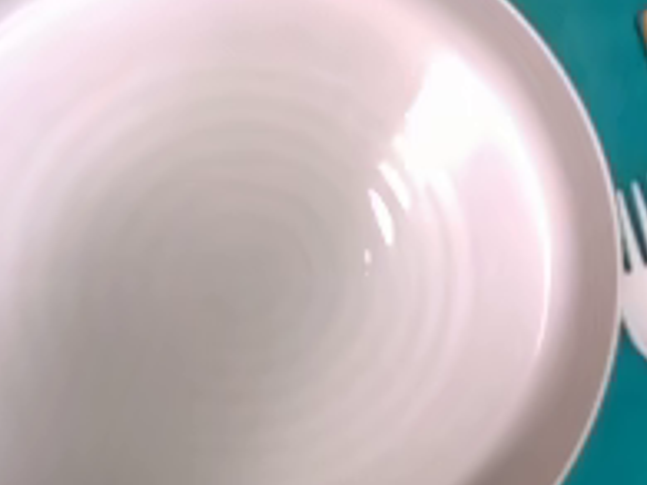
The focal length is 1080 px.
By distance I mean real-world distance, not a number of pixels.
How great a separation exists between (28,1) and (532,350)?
5.73 inches

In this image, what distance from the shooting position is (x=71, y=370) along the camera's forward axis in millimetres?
283

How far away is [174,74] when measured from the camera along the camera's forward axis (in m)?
0.281

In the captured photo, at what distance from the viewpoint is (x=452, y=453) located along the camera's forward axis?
28.1 centimetres

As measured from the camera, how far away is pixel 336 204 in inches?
11.09

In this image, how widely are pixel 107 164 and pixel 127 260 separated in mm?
24

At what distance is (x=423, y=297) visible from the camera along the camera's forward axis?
0.923 ft

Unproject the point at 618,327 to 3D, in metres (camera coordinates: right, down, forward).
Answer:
(0.073, 0.021, 0.264)

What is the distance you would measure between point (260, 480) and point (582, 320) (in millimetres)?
90

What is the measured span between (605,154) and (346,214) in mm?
70

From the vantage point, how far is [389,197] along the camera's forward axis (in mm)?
281

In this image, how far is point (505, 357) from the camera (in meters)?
0.280

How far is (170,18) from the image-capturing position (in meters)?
0.279

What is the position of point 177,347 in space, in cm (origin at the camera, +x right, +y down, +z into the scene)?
(-3.4, 2.6, 28.3)

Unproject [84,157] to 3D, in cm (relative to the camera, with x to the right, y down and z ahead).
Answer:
(-5.4, -2.0, 28.2)

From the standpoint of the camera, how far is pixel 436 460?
11.08 inches

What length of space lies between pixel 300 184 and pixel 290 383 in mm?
50

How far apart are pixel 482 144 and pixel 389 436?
79 millimetres
